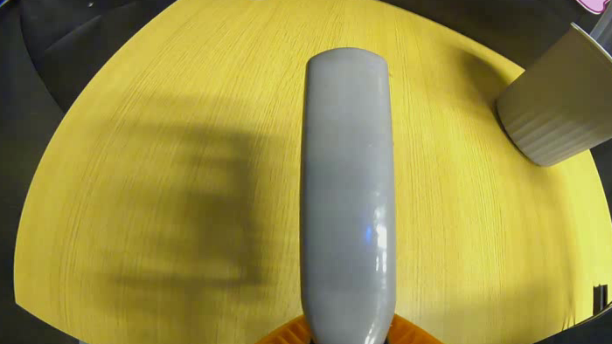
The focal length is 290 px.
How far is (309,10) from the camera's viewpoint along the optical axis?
0.422 meters

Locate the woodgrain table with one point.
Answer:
(160, 156)

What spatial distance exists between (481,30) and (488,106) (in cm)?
28.8

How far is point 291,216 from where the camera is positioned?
0.252 meters

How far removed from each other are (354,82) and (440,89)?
353 mm

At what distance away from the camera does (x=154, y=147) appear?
9.93 inches

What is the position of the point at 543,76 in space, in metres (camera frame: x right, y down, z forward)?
(0.360, -0.183, 0.296)

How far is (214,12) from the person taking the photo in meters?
0.373

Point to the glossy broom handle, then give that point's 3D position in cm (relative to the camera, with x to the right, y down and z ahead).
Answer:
(349,200), at (1.6, 1.2, 10.4)

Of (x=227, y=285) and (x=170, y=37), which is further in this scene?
(x=170, y=37)

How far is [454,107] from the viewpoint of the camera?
1.253 feet

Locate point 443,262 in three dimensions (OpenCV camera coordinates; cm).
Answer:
(14.7, 11.1, 26.1)

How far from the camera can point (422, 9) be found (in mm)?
496

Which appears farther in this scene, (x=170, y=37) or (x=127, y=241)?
(x=170, y=37)

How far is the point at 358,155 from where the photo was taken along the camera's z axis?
108 mm

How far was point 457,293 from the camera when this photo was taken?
24.6cm

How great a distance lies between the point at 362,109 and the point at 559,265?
471mm

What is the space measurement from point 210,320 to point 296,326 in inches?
4.97

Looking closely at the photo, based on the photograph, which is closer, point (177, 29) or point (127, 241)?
point (127, 241)
